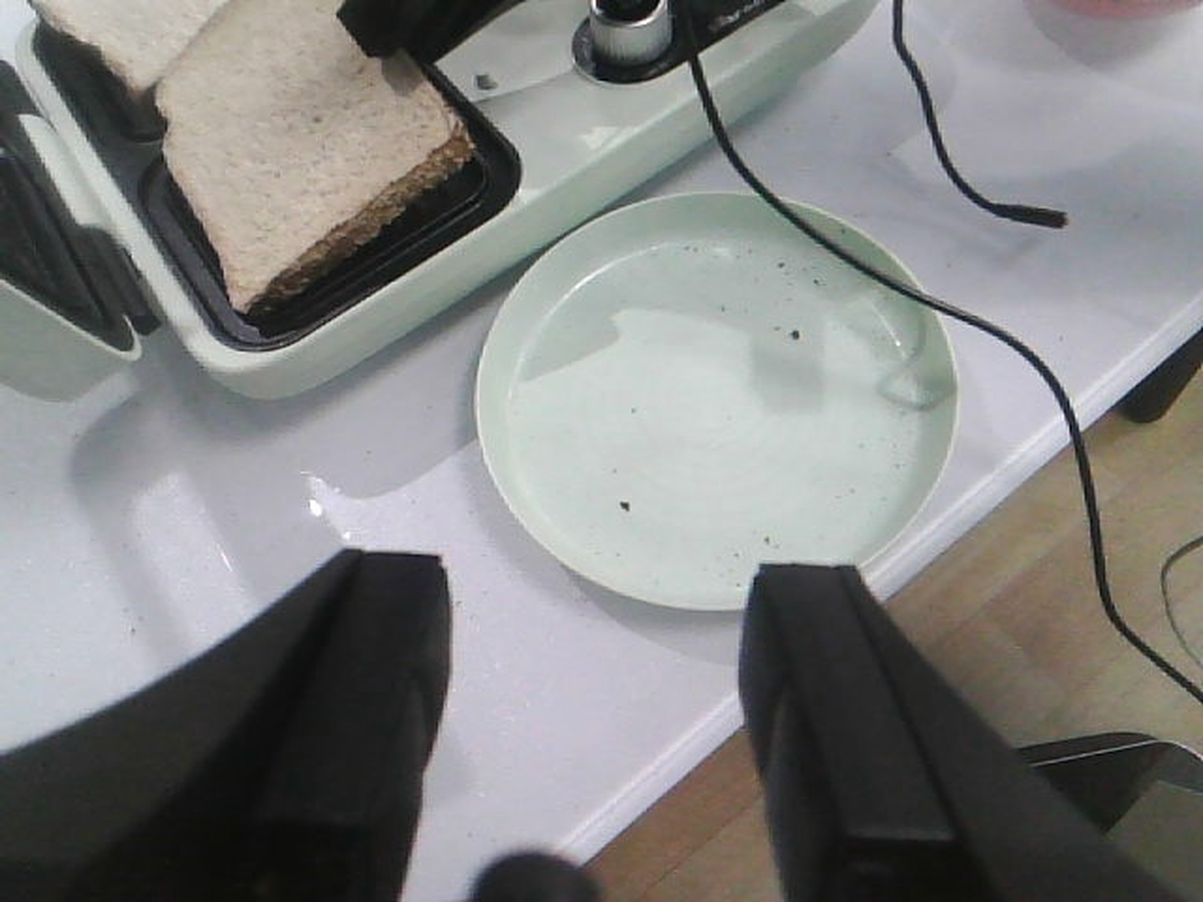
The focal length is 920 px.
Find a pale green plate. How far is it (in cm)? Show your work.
Pixel: (707, 404)
Edges: (516, 286), (894, 535)
Size in the image = √((894 - 516)² + (535 - 286)²) = 453 px
True size ≈ 18.2 cm
Depth = focal length × true size / size in the image = 920 × 18.2 / 453 = 37.0 cm
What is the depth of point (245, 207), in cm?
35.2
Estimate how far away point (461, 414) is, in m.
0.392
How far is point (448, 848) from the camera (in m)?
0.314
